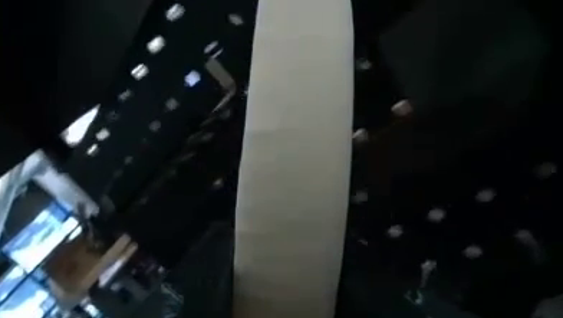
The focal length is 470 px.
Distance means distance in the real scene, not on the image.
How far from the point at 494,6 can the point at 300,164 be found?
148 millimetres

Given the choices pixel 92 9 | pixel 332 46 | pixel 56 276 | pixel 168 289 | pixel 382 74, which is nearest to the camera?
pixel 168 289

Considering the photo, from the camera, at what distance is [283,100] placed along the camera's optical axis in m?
0.089

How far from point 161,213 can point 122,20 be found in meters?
0.176

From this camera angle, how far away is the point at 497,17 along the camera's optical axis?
0.196 m

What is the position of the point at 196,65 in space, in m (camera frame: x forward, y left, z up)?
(0.281, 0.053, 0.057)

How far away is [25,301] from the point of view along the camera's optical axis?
4613 millimetres

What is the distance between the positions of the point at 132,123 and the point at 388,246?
0.202 m

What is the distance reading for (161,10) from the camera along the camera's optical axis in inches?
10.60

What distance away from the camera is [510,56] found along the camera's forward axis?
0.203 metres

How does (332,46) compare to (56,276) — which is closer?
(332,46)

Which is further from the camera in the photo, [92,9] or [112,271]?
[112,271]

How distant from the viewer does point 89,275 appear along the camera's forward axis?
2.033 m

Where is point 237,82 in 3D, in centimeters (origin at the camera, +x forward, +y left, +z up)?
(27.5, 2.6, 4.5)

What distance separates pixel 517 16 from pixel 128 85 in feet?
0.782

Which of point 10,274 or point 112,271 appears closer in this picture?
point 112,271

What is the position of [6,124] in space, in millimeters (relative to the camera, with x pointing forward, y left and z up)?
(317, 199, 25)

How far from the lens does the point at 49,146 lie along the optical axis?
43.9cm

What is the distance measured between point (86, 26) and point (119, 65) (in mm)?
35

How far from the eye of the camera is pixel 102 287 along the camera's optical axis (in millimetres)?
2104

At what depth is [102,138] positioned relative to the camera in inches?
14.91

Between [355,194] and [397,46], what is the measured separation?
0.098 metres

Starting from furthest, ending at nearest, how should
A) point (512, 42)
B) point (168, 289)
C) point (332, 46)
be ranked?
1. point (512, 42)
2. point (332, 46)
3. point (168, 289)
